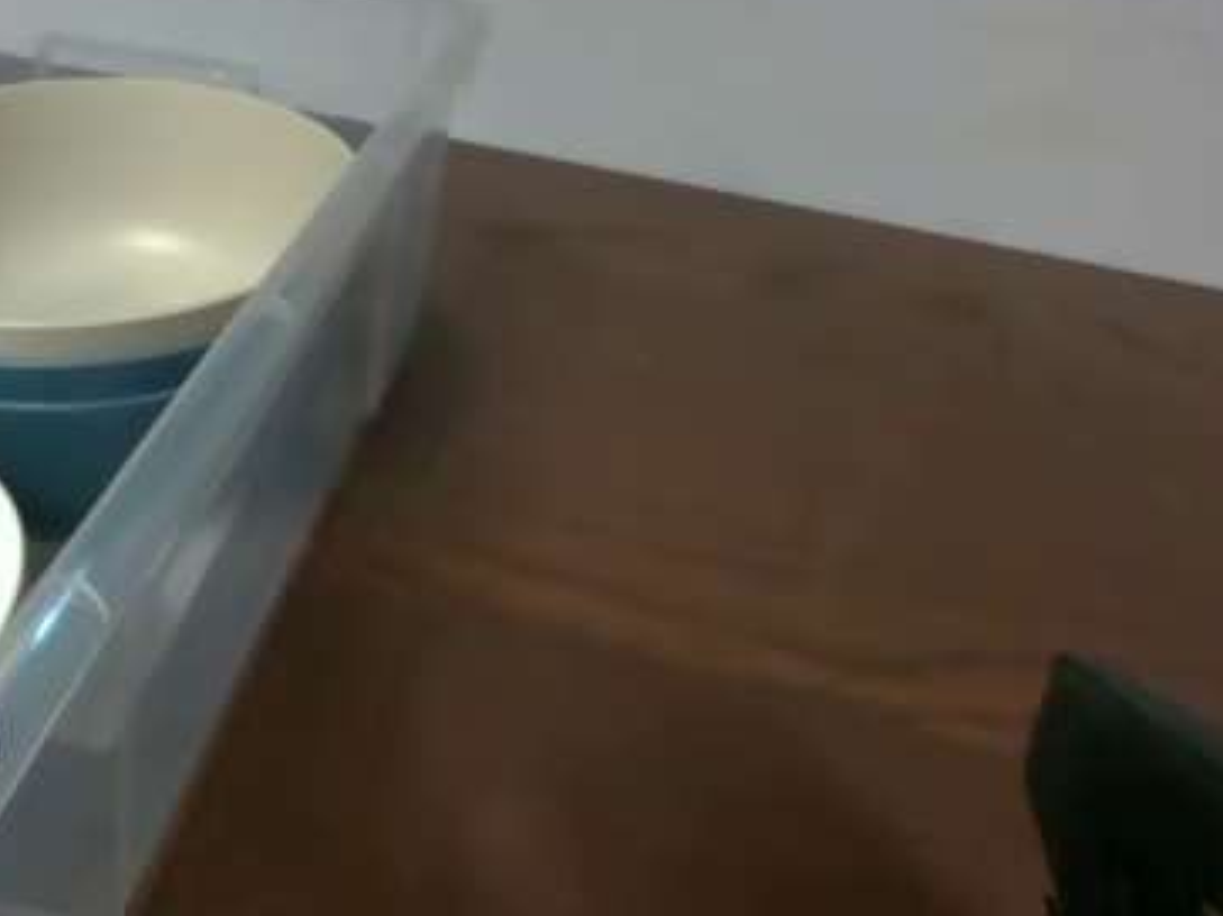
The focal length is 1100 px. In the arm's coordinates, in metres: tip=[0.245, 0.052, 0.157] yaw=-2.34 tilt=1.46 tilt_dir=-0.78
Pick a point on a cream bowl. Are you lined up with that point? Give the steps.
Cream bowl: at (69, 223)
Going straight down, the gripper lands: below the picture
Offset right in the picture ≈ -0.154 m
Offset up in the picture ≈ 0.304 m
Picture right, in the arm's axes = (cos(yaw), sin(yaw)) = (cos(-2.34), sin(-2.34)) = (-0.696, -0.718)
Picture up, in the arm's axes = (-sin(yaw), cos(yaw)) = (0.718, -0.696)
Move = offset right × picture right + offset up × picture up = -0.154 × (-0.696, -0.718) + 0.304 × (0.718, -0.696) = (0.325, -0.101) m
New position = tip + move = (0.245, 0.052) + (0.325, -0.101) = (0.570, -0.049) m
Length of the move = √(0.325² + (-0.101)²) = 0.340 m
Lined up (within 0.02 m)? 0.340 ≥ 0.02, so no
